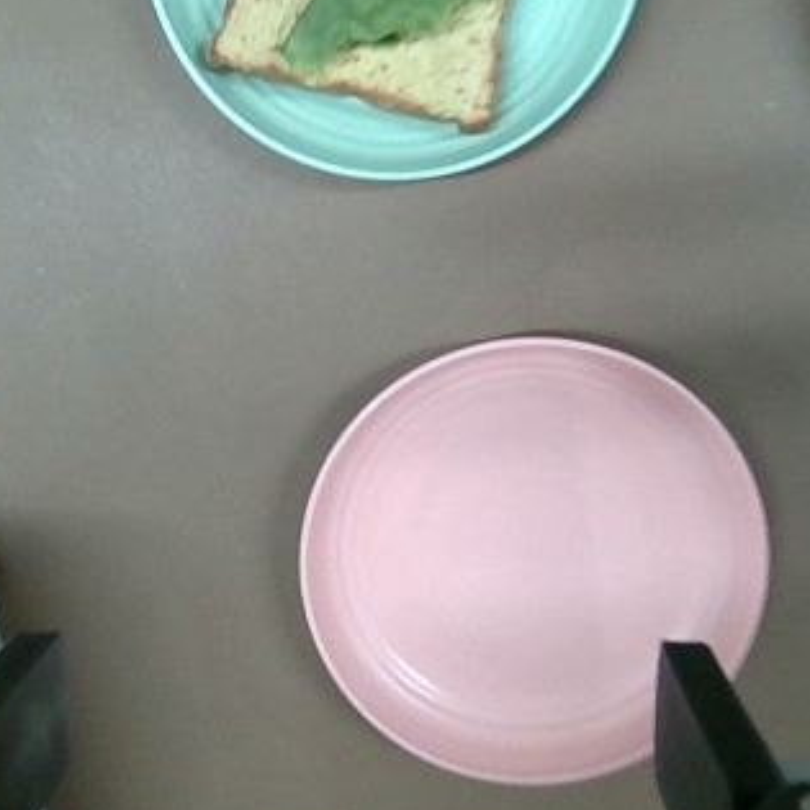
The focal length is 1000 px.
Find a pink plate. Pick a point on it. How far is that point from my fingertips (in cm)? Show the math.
Where the fingertips would meet: pixel (364, 696), depth ≈ 16.4 cm
Pink plate: pixel (536, 554), depth ≈ 44.3 cm
Ahead = object depth - fingertip depth = 44.3 - 16.4 = 27.9 cm
Right of the fingertips ≈ 5.9 cm
Down from the fingertips ≈ 4.2 cm
Distance = √(ahead² + right² + down²) = √(27.9² + 5.9² + 4.2²) = 28.8 cm
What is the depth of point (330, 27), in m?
0.38
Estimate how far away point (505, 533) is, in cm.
44.2
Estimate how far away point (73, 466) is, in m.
0.44
